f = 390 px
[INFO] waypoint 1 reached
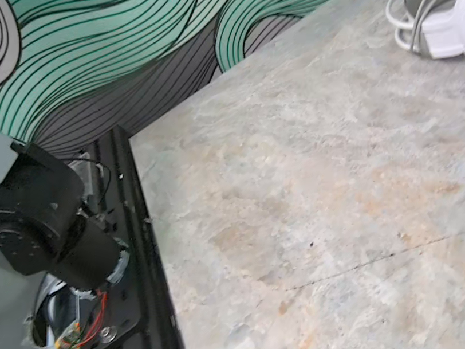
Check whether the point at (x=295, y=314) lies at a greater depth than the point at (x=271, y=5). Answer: no
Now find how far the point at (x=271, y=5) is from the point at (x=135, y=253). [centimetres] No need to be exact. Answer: 47
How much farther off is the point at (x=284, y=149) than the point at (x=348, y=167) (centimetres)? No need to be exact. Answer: 8
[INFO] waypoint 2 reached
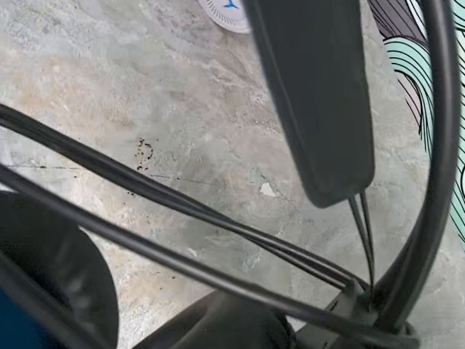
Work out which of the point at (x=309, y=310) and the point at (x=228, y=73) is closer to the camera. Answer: point at (x=309, y=310)
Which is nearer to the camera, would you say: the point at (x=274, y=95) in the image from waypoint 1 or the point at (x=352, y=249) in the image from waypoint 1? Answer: point at (x=352, y=249) in the image from waypoint 1
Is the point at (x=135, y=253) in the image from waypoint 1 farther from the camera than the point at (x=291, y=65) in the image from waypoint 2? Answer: yes
